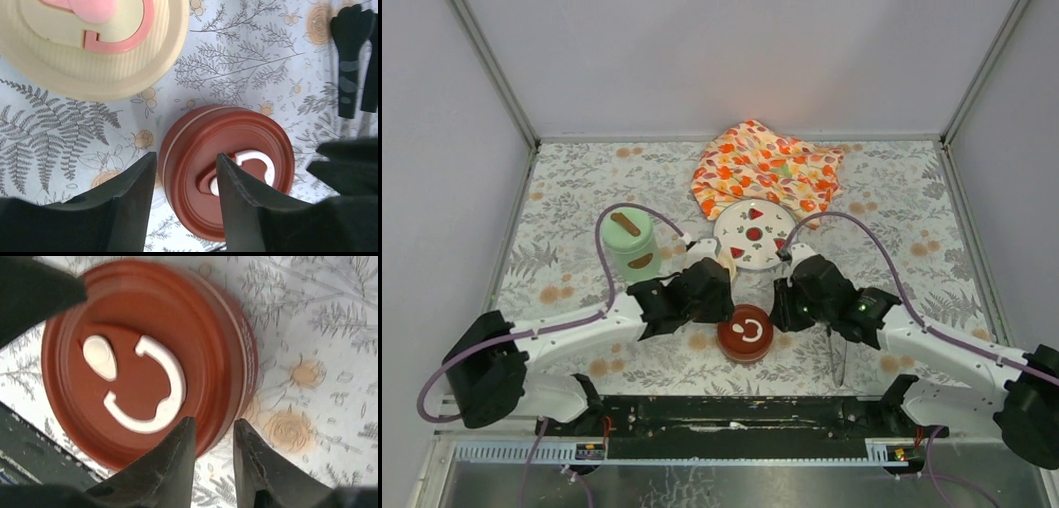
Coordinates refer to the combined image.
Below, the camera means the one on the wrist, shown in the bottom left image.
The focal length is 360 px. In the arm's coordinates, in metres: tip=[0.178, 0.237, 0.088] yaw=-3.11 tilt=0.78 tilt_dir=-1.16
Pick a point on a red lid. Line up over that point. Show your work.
Red lid: at (148, 386)
Spot straight below the gripper: (241, 404)
Gap right in the image ~ -0.041 m
Gap up in the image ~ 0.011 m
Image right, in the arm's axes = (cos(yaw), sin(yaw)) = (cos(-3.11), sin(-3.11)) = (-1.000, -0.032)
Image up, in the arm's axes = (-sin(yaw), cos(yaw)) = (0.032, -1.000)
Move = gap right * image right + gap up * image up = -0.041 * (-1.000, -0.032) + 0.011 * (0.032, -1.000) = (0.041, -0.010) m
Target = tip + move = (0.178, 0.237) + (0.041, -0.010) = (0.219, 0.227) m
Length of the move = sqrt(0.041**2 + (-0.010)**2) = 0.042 m
Already lined up (within 0.02 m)? 0.042 >= 0.02, so no
